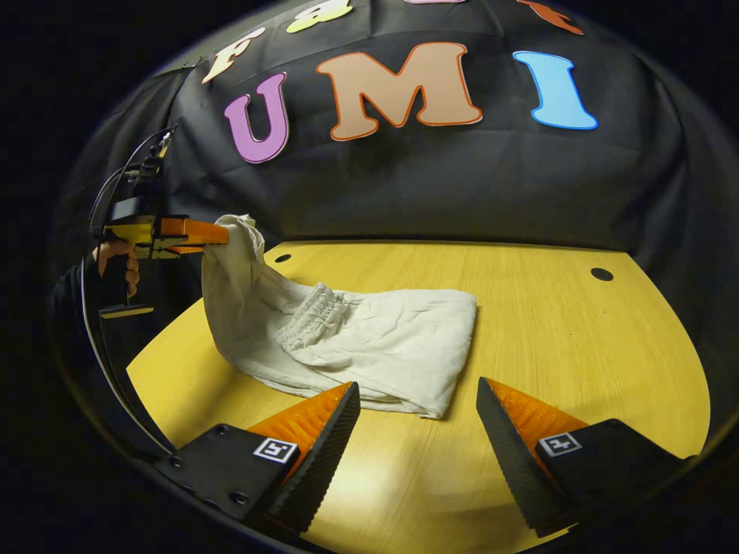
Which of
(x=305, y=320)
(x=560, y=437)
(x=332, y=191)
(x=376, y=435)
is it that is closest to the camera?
(x=560, y=437)

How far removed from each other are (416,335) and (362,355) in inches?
3.19

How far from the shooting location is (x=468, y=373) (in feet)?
0.904

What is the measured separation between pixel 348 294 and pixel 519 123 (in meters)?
0.564

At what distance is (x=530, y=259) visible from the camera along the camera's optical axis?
480 mm

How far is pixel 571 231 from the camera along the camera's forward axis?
452 millimetres

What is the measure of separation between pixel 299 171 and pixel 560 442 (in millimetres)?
789

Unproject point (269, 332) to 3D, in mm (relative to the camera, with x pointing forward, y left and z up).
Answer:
(384, 173, -102)

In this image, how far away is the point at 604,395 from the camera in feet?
0.526

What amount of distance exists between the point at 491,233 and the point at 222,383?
0.711m

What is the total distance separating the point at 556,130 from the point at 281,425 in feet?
2.228

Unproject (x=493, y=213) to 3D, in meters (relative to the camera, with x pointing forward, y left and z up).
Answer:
(0.534, -0.300, 0.183)

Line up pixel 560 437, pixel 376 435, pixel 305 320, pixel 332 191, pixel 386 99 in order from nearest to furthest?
pixel 560 437 → pixel 376 435 → pixel 305 320 → pixel 386 99 → pixel 332 191

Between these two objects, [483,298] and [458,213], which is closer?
[483,298]

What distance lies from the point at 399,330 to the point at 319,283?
0.157 metres

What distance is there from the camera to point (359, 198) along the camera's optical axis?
0.656 m

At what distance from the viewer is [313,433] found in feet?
0.287

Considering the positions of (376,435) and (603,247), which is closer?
(376,435)

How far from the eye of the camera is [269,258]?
2.840 ft

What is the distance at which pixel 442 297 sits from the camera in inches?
14.78

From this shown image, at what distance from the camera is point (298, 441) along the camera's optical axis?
80mm

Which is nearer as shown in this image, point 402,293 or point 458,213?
point 402,293

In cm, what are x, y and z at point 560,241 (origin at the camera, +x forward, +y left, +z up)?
(49.1, -48.7, 11.0)
